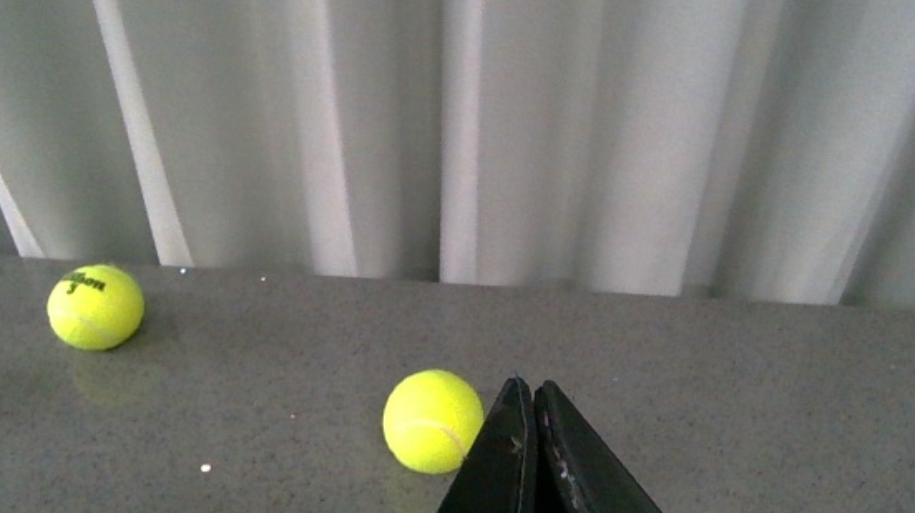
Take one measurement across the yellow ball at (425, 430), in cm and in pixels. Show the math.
Physical span ≈ 6.6 cm
Edges: (407, 467), (453, 375)
Apparent span = √((453 − 407)² + (467 − 375)²) = 103 px
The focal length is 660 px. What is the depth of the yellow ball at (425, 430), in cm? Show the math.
Depth = focal length × physical span / apparent span = 660 × 6.6 / 103 = 42.3 cm
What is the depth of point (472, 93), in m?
0.53
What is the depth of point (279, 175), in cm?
63.6
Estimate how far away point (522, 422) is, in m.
0.09
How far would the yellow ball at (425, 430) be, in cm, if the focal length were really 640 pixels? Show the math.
Depth = focal length × physical span / apparent span = 640 × 6.6 / 103 = 41.0 cm
